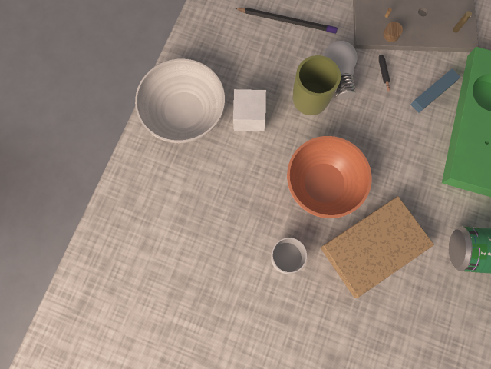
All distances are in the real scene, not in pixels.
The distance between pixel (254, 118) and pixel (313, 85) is 4.2 inches.
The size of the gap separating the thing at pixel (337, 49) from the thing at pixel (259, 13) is 1.2 inches.
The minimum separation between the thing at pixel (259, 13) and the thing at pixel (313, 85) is 3.1 inches.
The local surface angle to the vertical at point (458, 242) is 0°.
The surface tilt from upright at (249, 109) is 90°.
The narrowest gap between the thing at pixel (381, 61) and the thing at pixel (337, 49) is 1.5 inches.
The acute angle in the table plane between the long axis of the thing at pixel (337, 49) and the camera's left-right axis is 84°.
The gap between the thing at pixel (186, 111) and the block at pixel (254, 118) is 0.5 inches.
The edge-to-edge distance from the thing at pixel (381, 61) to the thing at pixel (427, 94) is 1.3 inches.
